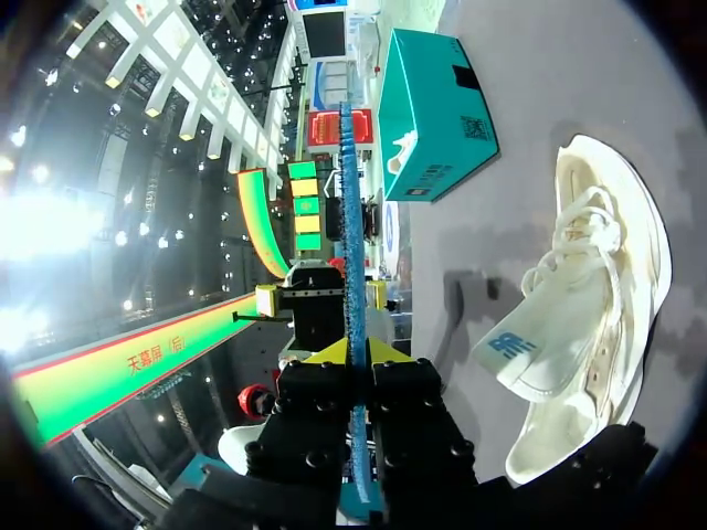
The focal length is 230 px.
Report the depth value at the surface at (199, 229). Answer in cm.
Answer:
~537 cm
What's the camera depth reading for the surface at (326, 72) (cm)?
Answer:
~612 cm
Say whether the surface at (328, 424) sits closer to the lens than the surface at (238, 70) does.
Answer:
Yes
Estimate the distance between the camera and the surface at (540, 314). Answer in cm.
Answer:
~10 cm
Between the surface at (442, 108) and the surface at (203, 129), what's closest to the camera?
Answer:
The surface at (442, 108)
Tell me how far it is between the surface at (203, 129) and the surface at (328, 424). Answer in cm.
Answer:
~756 cm
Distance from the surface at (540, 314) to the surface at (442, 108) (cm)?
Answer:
~32 cm
